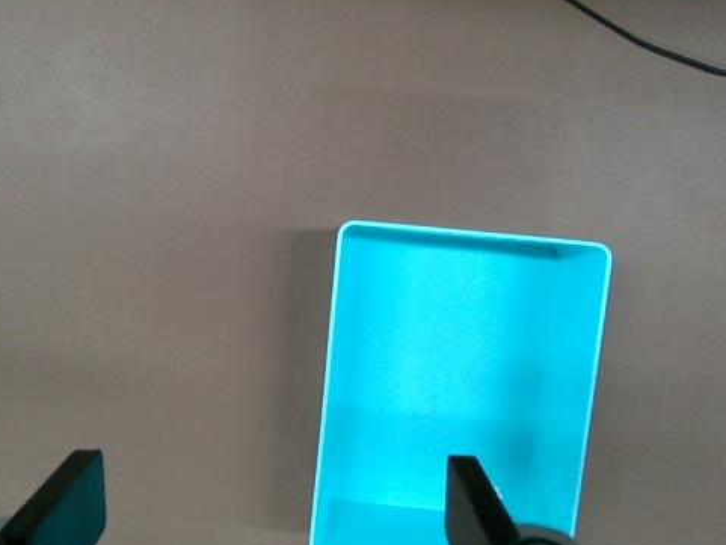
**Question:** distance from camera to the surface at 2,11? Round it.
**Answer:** Approx. 56 cm

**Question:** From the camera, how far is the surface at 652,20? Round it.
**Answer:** Approx. 60 cm

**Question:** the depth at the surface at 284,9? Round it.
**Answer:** Approx. 58 cm

